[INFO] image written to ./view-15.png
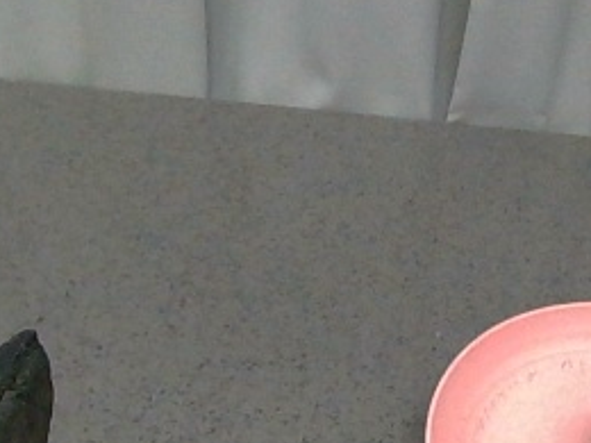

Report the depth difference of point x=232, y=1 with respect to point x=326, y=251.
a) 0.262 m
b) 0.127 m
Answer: b
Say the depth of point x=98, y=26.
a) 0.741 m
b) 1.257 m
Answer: a
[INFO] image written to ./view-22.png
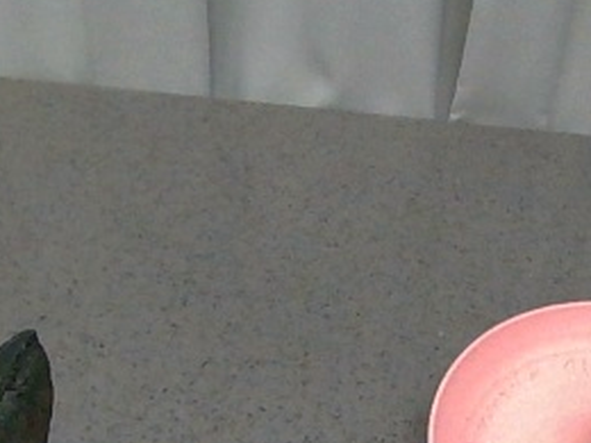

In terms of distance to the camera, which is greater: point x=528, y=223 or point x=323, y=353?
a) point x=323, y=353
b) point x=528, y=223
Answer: b
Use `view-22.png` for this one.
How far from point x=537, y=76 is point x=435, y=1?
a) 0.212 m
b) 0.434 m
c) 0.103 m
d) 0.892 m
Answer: c
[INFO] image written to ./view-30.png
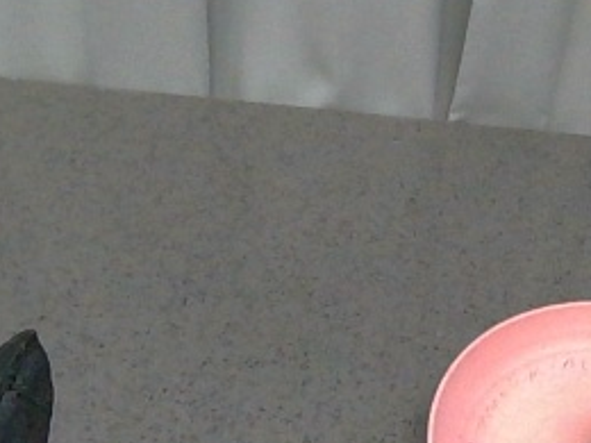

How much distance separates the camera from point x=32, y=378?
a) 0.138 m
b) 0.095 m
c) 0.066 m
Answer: b
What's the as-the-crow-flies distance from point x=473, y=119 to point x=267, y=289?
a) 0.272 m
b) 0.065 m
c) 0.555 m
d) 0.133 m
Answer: a
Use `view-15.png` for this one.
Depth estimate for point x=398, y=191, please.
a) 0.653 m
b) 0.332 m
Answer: a
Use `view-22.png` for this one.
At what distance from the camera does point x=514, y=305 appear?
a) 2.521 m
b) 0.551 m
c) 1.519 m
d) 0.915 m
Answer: b
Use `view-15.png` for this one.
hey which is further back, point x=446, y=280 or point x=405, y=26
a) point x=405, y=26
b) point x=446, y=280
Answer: a
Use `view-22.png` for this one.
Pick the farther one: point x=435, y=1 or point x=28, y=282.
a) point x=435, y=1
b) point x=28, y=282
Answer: a
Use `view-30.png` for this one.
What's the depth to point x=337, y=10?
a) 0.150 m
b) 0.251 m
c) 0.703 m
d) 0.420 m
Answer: c
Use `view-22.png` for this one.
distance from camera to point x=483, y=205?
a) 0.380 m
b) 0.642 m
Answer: b
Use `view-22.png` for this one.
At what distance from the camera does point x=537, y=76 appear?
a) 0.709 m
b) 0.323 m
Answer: a
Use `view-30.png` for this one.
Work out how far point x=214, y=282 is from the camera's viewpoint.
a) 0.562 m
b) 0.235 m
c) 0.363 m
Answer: a
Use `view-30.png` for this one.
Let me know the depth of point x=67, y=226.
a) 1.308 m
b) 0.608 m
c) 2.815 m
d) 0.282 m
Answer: b
